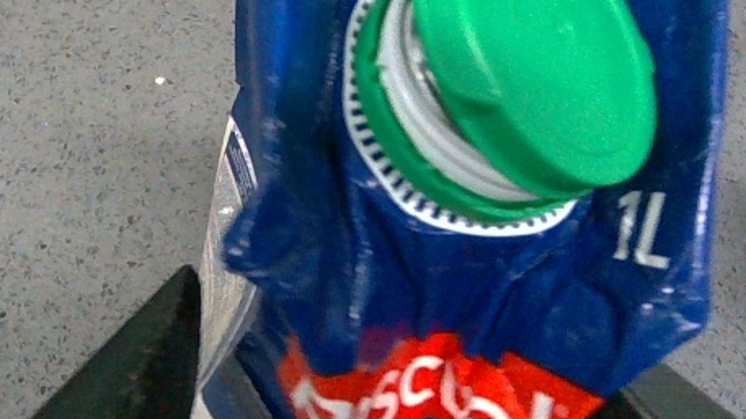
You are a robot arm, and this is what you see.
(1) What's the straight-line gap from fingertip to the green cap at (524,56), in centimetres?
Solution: ~5.4 centimetres
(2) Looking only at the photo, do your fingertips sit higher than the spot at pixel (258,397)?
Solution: yes
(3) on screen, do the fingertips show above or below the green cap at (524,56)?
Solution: below
